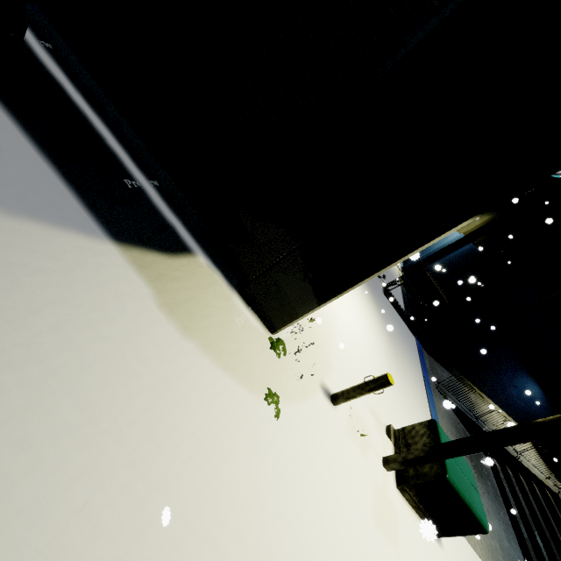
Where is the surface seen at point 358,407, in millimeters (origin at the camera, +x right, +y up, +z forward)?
(1603, -2588, 5730)

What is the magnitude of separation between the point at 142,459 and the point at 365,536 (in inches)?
138

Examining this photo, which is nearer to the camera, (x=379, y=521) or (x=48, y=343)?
(x=48, y=343)

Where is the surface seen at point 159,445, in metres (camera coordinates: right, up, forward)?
(-1.12, -1.52, 2.58)

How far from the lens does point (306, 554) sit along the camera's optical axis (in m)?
3.12

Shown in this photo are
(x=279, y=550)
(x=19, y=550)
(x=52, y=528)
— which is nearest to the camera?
(x=19, y=550)

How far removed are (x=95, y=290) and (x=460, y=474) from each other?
22.2 ft

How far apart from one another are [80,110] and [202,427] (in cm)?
468

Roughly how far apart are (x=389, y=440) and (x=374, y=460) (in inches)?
41.0

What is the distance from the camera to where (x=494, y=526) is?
8.46m

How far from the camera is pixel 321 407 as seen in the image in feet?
15.6

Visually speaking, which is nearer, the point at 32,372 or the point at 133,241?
the point at 32,372

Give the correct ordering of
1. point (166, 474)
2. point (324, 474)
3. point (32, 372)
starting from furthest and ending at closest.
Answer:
1. point (324, 474)
2. point (166, 474)
3. point (32, 372)

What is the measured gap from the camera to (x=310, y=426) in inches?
169

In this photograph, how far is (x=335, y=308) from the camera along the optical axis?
7973 millimetres

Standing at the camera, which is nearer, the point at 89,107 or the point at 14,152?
the point at 14,152

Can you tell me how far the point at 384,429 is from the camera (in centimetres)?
639

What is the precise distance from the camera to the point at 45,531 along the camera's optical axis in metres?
1.81

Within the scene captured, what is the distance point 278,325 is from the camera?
465 cm

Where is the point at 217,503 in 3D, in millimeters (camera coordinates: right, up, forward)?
(-601, -2141, 2691)

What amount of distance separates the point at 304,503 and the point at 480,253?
19.7 m

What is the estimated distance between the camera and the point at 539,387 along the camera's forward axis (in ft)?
45.1

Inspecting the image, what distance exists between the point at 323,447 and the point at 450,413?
32.7ft
